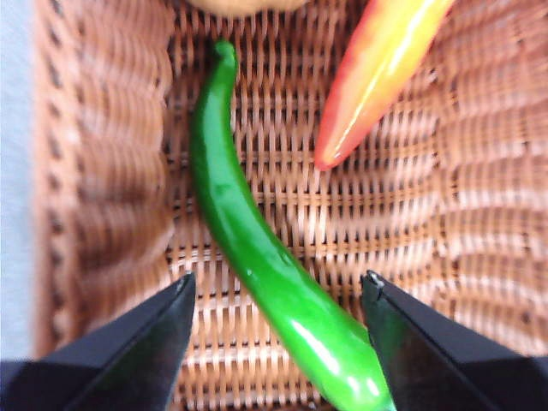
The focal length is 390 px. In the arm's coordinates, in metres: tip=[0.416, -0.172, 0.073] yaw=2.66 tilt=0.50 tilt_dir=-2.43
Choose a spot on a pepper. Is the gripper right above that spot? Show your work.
Pepper: at (258, 248)
Where the gripper would land: (269, 279)
Offset right in the image ≈ -0.004 m
Offset up in the image ≈ 0.012 m
Image right, in the arm's axes = (cos(yaw), sin(yaw)) = (cos(2.66), sin(2.66)) = (-0.886, 0.463)
Image up, in the arm's axes = (-sin(yaw), cos(yaw)) = (-0.463, -0.886)
Move = offset right × image right + offset up × image up = -0.004 × (-0.886, 0.463) + 0.012 × (-0.463, -0.886) = (-0.002, -0.012) m
Target = tip + move = (0.416, -0.172) + (-0.002, -0.012) = (0.414, -0.184) m
Distance to move = √((-0.002)² + (-0.012)²) = 0.012 m
Lined up (within 0.02 m)? 0.012 < 0.02, so yes
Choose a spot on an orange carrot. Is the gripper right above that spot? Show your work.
Orange carrot: at (377, 73)
Where the gripper would land: (269, 279)
Offset right in the image ≈ 0.046 m
Offset up in the image ≈ 0.086 m
Image right, in the arm's axes = (cos(yaw), sin(yaw)) = (cos(2.66), sin(2.66)) = (-0.886, 0.463)
Image up, in the arm's axes = (-sin(yaw), cos(yaw)) = (-0.463, -0.886)
Move = offset right × image right + offset up × image up = 0.046 × (-0.886, 0.463) + 0.086 × (-0.463, -0.886) = (-0.081, -0.055) m
Target = tip + move = (0.416, -0.172) + (-0.081, -0.055) = (0.335, -0.227) m
Distance to move = √((-0.081)² + (-0.055)²) = 0.098 m
Lined up (within 0.02 m)? 0.098 ≥ 0.02, so no
